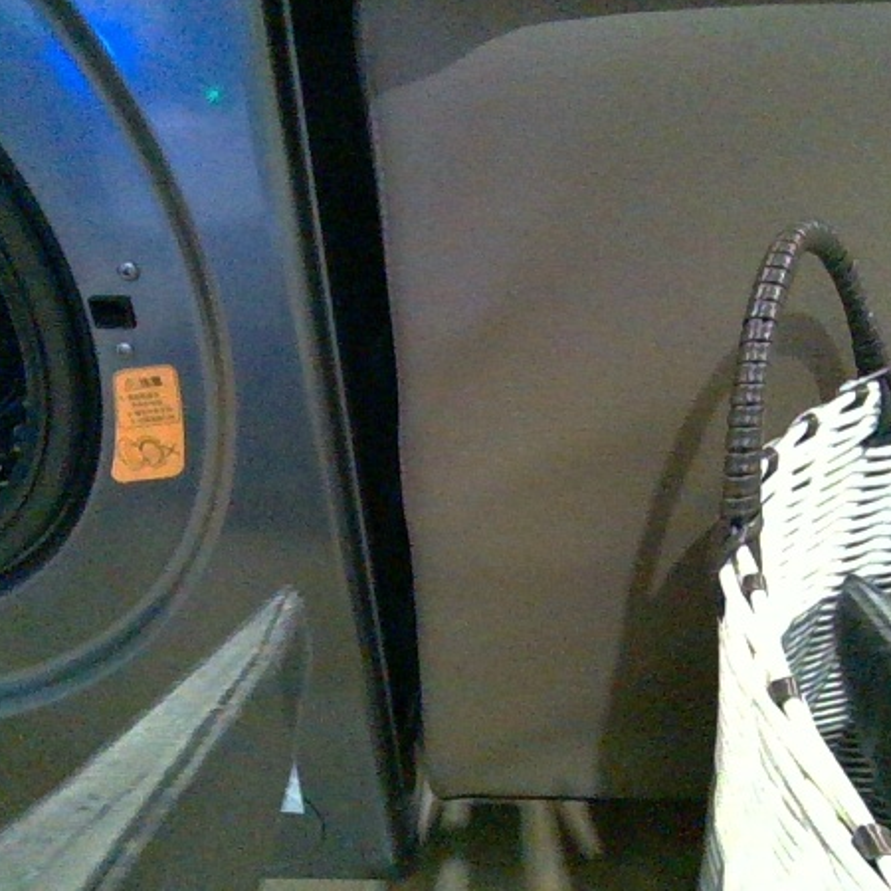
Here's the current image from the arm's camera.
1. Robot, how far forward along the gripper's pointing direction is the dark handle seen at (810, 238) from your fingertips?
about 193 mm
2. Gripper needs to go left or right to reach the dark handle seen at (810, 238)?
right
